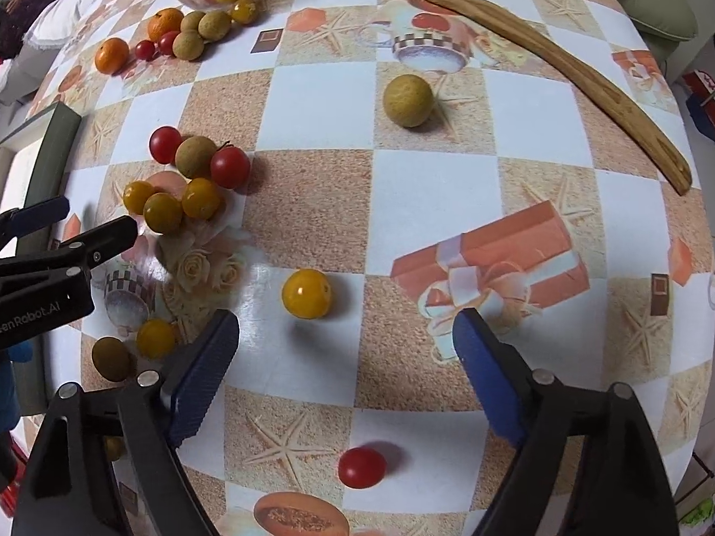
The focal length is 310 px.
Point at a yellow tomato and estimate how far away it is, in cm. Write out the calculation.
Position in the image: (307, 293)
Edge pixels: (281, 294), (332, 294)
Apparent span = 332 - 281 = 51 px
Real span ≈ 2.2 cm
Depth = focal length · real span / apparent span = 310 · 2.2 / 51 = 13.4 cm
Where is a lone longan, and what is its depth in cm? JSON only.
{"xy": [406, 100], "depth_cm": 13.9}
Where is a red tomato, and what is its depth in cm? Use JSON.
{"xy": [362, 467], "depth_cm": 10.6}
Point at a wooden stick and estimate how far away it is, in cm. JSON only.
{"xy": [506, 19], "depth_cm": 16.0}
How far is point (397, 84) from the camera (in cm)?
14.1
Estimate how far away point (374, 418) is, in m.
0.126
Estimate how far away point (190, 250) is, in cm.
15.9
